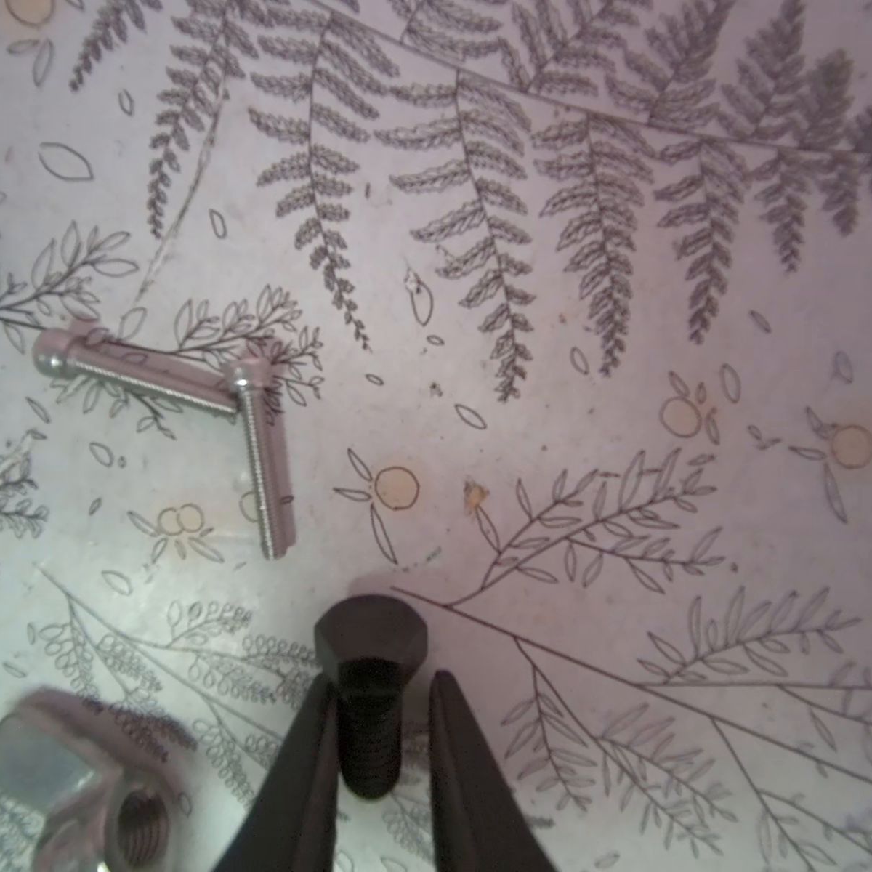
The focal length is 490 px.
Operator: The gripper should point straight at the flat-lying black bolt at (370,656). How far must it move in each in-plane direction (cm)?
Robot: Aligning the claw with the flat-lying black bolt at (370,656) in the gripper's frame takes 0.3cm to the left and 1.6cm up.
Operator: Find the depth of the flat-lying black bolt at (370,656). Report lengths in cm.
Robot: Seen from the camera, the flat-lying black bolt at (370,656) lies at a depth of 8.6cm.
